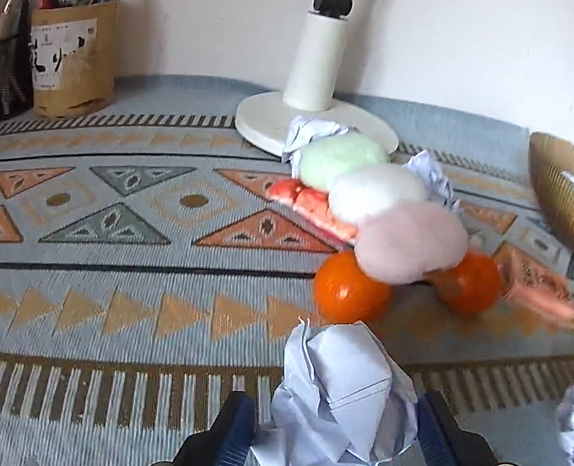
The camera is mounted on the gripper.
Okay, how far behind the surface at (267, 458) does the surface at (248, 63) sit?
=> 12.0 inches
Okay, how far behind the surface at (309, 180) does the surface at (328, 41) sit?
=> 4.3 inches
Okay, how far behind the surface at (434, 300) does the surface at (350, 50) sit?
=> 7.5 inches
